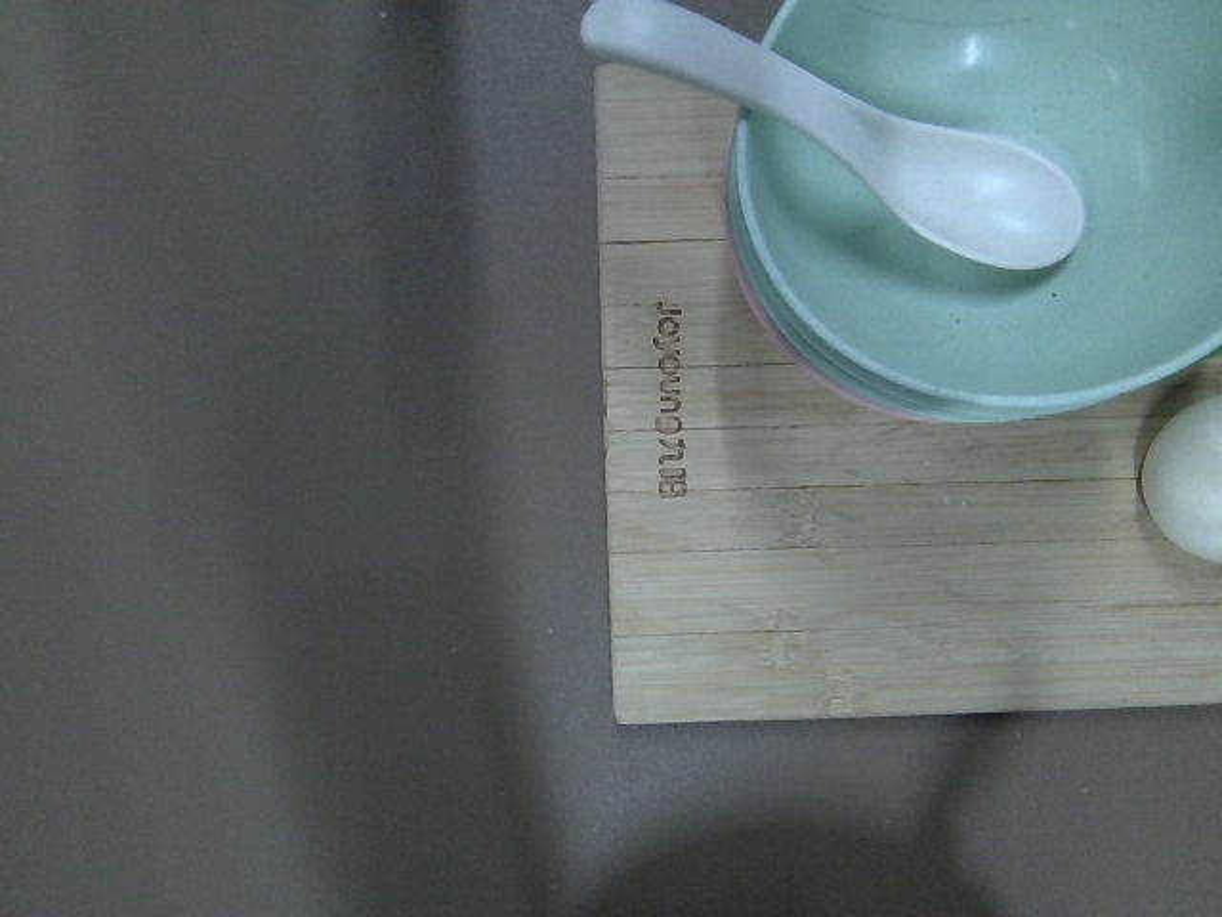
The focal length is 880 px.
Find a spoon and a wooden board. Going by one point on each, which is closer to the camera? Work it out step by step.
Spoon: pixel (982, 195), depth: about 25.5 cm
Wooden board: pixel (850, 562), depth: about 33.0 cm
Compare the depths: 25.5 < 33.0
Closer: spoon
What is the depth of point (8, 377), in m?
0.33
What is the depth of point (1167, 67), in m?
0.24
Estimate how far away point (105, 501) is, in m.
0.34
